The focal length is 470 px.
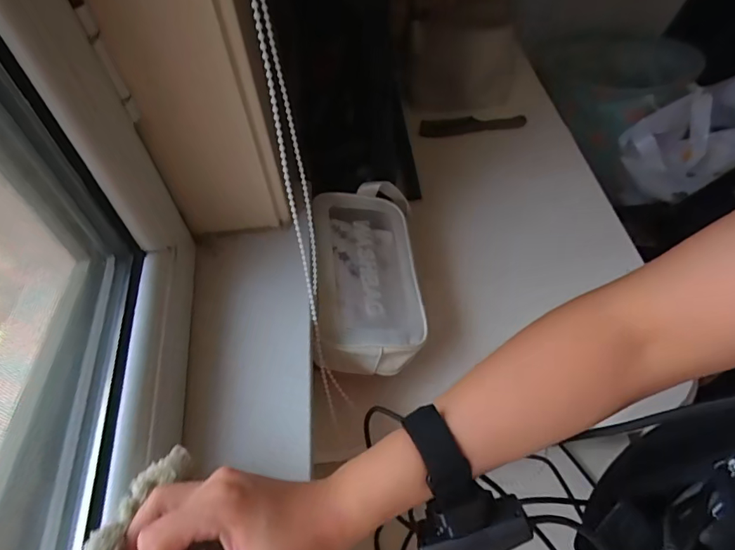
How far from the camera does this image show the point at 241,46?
1.235 feet

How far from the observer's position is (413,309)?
0.53 meters

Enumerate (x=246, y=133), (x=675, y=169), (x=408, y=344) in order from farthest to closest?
(x=675, y=169) → (x=408, y=344) → (x=246, y=133)

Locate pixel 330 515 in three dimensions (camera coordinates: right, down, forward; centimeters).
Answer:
(-2.2, 13.9, 27.0)

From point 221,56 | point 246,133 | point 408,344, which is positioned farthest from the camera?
point 408,344

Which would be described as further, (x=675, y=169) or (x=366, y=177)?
(x=675, y=169)

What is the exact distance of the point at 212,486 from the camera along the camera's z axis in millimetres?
268

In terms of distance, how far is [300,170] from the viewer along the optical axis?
0.43m

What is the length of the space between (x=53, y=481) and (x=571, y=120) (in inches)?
37.34

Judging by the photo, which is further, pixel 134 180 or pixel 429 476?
pixel 134 180

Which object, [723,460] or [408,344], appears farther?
[408,344]

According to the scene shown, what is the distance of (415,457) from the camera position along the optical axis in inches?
11.37

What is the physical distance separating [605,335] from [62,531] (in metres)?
0.35

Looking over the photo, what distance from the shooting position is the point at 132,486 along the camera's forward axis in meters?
0.29

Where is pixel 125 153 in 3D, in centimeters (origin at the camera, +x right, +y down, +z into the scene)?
(-20.2, -10.2, 39.1)

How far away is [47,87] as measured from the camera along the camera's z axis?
30.5cm

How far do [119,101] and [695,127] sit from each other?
2.889ft

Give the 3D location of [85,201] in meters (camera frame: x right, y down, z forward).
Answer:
(-0.222, -0.058, 0.370)

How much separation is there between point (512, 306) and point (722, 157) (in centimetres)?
47.1

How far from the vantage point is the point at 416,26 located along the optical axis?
0.86 m

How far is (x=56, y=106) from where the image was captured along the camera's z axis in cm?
31.4

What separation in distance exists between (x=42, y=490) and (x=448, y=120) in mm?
812

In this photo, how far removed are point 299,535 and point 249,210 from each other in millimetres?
342
